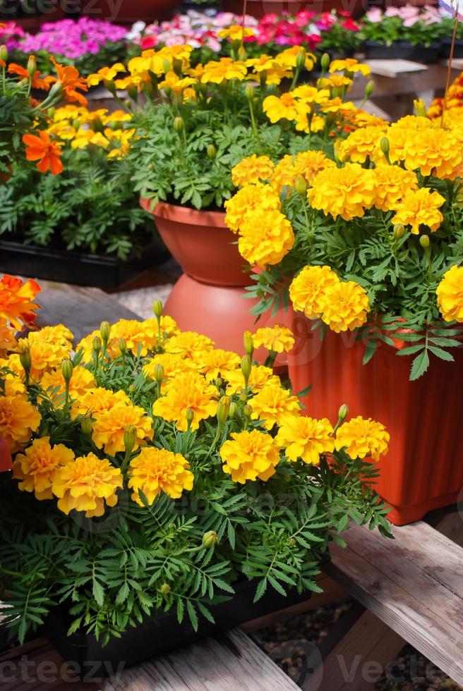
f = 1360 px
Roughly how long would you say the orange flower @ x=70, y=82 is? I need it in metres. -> The physical length of the orange flower @ x=70, y=82 comes to roughly 0.06 m.
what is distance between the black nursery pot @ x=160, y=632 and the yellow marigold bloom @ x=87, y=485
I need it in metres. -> The yellow marigold bloom @ x=87, y=485 lies at a distance from the black nursery pot @ x=160, y=632 of about 0.15 m.
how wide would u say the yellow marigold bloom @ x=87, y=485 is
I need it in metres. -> In reality, the yellow marigold bloom @ x=87, y=485 is 0.05 m wide.
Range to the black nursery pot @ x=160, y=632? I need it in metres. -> The range from the camera to the black nursery pot @ x=160, y=632 is 1.10 m.
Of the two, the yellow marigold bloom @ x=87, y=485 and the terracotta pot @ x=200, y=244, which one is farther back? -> Between the yellow marigold bloom @ x=87, y=485 and the terracotta pot @ x=200, y=244, the more distant from the lens is the terracotta pot.
